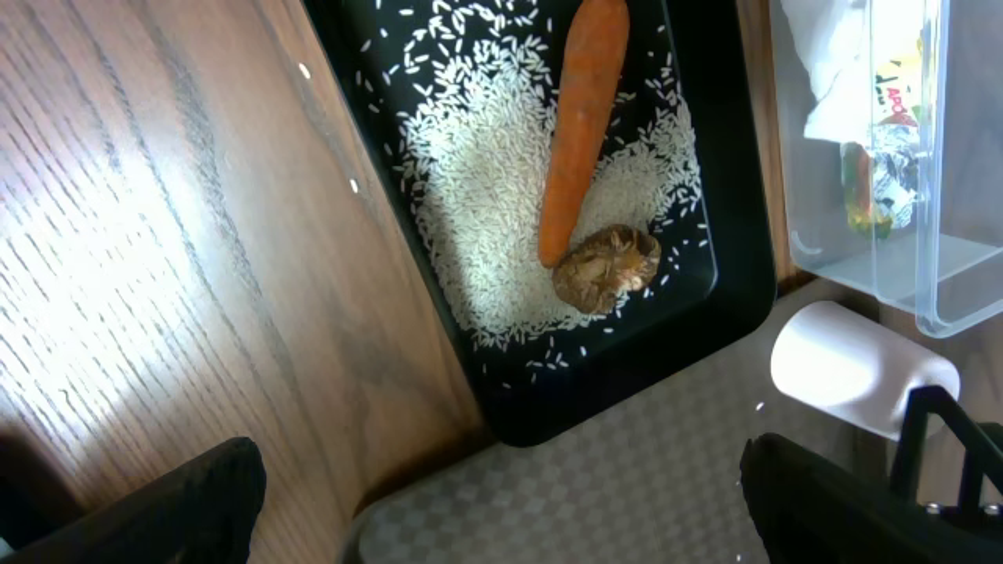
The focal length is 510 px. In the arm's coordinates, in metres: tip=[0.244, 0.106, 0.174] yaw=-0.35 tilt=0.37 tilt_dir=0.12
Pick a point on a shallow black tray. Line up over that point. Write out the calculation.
Shallow black tray: at (712, 306)
Going straight down, the gripper lands at: (386, 250)
Offset right in the picture ≈ 0.202 m
Offset up in the picture ≈ -0.048 m
Picture right, in the arm's axes = (cos(yaw), sin(yaw)) = (cos(-0.35), sin(-0.35)) = (0.939, -0.343)
Picture up, in the arm's axes = (-sin(yaw), cos(yaw)) = (0.343, 0.939)
Move = offset right × picture right + offset up × picture up = 0.202 × (0.939, -0.343) + (-0.048) × (0.343, 0.939) = (0.173, -0.114) m
Goal = tip + move = (0.244, 0.106) + (0.173, -0.114) = (0.417, -0.008) m
Distance to move = √(0.173² + (-0.114)²) = 0.207 m
Lined up already (within 0.02 m)? 0.207 ≥ 0.02, so no
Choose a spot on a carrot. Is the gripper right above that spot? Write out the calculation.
Carrot: at (601, 25)
Going straight down, the gripper lands at: (386, 250)
Offset right in the picture ≈ 0.099 m
Offset up in the picture ≈ 0.108 m
Picture right, in the arm's axes = (cos(yaw), sin(yaw)) = (cos(-0.35), sin(-0.35)) = (0.939, -0.343)
Picture up, in the arm's axes = (-sin(yaw), cos(yaw)) = (0.343, 0.939)
Move = offset right × picture right + offset up × picture up = 0.099 × (0.939, -0.343) + 0.108 × (0.343, 0.939) = (0.130, 0.067) m
Goal = tip + move = (0.244, 0.106) + (0.130, 0.067) = (0.374, 0.173) m
Distance to move = √(0.130² + 0.067²) = 0.146 m
Lined up (within 0.02 m)? 0.146 ≥ 0.02, so no
